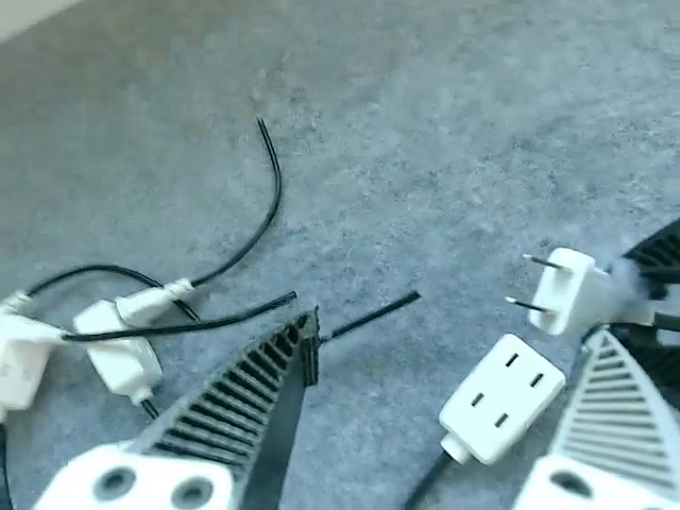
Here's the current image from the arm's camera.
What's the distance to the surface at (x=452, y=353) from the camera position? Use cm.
About 21.8 cm.
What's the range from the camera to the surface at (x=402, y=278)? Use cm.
About 23.4 cm.
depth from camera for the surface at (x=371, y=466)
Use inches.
About 8.4 in.
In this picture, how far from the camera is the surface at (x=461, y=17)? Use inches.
About 10.6 in.
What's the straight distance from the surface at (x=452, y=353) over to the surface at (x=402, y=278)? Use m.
About 0.042 m.
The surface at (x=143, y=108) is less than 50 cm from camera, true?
Yes.
